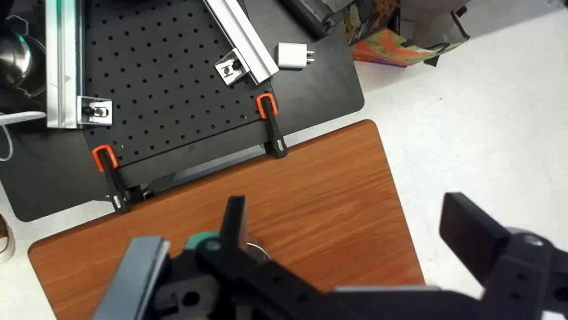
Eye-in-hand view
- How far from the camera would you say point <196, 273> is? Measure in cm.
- Its depth is about 11 centimetres.
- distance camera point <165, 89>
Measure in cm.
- The depth is 57 centimetres.
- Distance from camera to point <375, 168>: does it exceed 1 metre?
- no
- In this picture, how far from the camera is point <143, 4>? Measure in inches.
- I'd say 22 inches.
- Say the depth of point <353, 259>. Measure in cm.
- It's about 63 centimetres away.
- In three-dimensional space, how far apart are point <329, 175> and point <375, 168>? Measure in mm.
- 82 millimetres or so.
